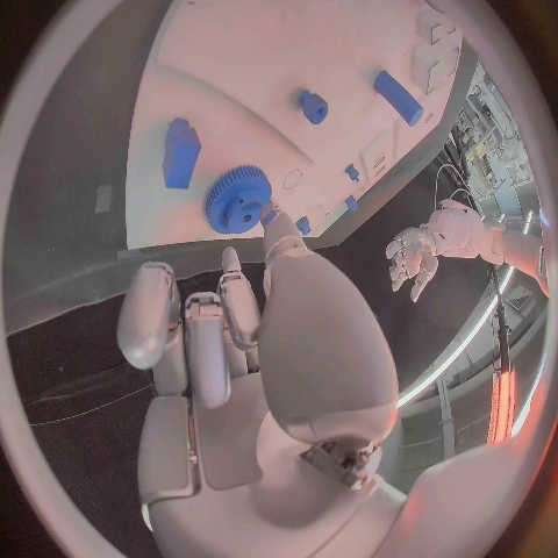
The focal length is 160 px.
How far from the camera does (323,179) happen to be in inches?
7.36

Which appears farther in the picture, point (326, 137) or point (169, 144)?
point (326, 137)

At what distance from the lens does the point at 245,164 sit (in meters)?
0.109

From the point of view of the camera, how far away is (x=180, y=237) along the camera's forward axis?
0.444ft

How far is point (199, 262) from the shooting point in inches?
7.79

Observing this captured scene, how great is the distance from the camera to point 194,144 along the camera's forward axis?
0.179ft

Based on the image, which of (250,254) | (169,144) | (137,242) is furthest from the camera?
(250,254)

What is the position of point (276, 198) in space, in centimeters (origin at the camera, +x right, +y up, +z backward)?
(0.4, 7.4, -17.0)

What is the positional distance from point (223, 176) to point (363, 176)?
250 mm

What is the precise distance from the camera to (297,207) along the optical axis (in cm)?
21.5

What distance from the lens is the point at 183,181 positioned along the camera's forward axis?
6.5cm

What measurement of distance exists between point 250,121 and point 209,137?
1.07 inches

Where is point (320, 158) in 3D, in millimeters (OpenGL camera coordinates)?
(46, 94, -132)

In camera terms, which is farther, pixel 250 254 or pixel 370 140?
pixel 250 254

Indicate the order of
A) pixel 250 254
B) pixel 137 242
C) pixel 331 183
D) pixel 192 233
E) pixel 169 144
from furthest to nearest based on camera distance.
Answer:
1. pixel 250 254
2. pixel 331 183
3. pixel 192 233
4. pixel 137 242
5. pixel 169 144

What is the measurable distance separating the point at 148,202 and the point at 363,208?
51.0cm

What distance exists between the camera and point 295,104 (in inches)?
2.92

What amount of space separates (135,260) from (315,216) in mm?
282

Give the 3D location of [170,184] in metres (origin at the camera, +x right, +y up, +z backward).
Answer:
(-0.050, 0.037, -0.062)

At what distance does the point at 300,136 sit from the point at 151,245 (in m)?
0.146

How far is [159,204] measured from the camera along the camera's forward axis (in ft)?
0.297

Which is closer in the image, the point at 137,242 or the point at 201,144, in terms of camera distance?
the point at 201,144

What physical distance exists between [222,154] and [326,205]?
8.55 inches
